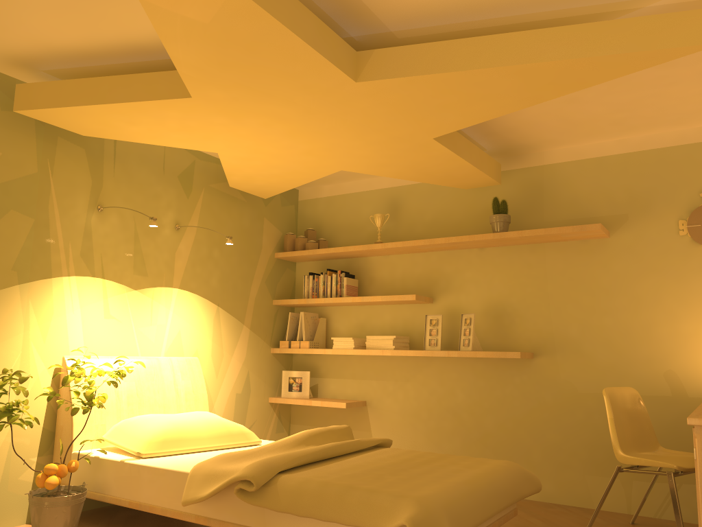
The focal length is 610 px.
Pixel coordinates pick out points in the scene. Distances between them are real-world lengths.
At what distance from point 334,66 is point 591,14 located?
3.71ft

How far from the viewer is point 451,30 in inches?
109

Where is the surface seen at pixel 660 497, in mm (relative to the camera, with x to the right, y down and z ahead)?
(1868, 1413, 3668)

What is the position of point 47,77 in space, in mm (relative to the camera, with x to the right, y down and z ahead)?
(-1663, -1020, 3332)

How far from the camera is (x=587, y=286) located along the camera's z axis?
406 centimetres

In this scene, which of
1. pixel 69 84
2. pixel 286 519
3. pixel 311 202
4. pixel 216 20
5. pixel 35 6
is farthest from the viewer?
pixel 311 202

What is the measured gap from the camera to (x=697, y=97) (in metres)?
3.41

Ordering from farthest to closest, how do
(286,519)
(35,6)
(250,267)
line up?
1. (250,267)
2. (35,6)
3. (286,519)

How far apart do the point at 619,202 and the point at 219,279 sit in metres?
2.88

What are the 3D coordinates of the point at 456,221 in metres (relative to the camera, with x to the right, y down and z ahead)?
(0.81, -0.32, 4.63)

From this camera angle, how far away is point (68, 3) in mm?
2615

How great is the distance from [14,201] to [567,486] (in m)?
3.76

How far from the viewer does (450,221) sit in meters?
4.66

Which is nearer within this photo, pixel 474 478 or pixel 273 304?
pixel 474 478

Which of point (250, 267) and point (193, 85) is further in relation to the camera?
point (250, 267)

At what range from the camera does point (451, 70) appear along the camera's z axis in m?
2.64

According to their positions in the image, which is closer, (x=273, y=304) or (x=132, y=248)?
(x=132, y=248)

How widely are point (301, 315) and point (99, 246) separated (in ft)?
5.77

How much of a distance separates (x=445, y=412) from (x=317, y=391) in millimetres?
1155

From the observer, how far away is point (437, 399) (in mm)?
4520

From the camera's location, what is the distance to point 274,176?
4235mm

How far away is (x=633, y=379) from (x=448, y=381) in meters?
1.26

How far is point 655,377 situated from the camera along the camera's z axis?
377cm
